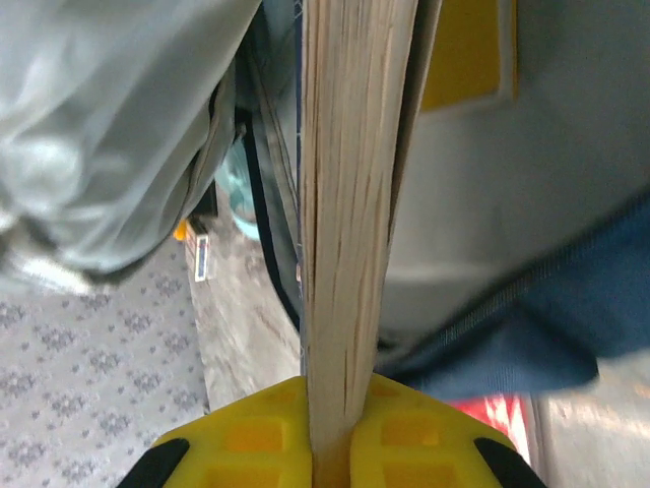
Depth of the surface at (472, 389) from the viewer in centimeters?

about 16.7 centimetres

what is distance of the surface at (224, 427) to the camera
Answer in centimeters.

about 6.8 centimetres

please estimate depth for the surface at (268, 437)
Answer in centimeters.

about 7.1 centimetres

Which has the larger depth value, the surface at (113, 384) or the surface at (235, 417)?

the surface at (113, 384)

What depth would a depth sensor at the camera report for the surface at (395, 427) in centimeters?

about 7.1 centimetres

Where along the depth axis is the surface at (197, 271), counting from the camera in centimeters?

about 66.1 centimetres

